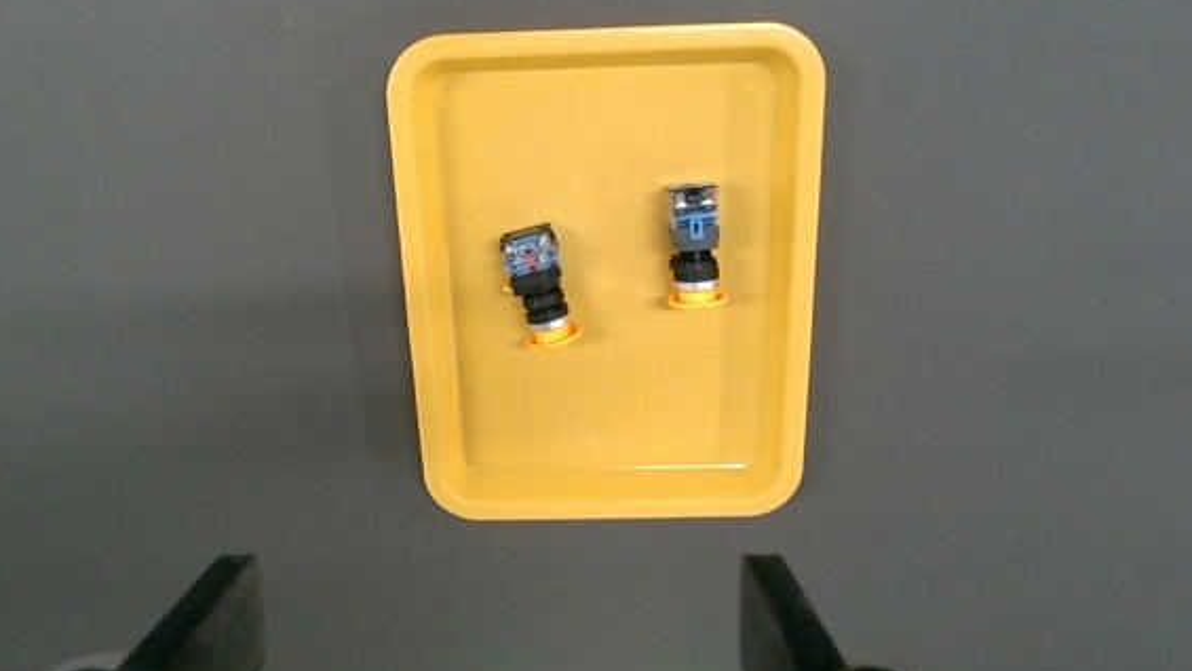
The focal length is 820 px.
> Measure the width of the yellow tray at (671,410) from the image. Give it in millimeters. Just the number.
263
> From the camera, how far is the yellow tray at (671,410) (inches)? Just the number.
23.0
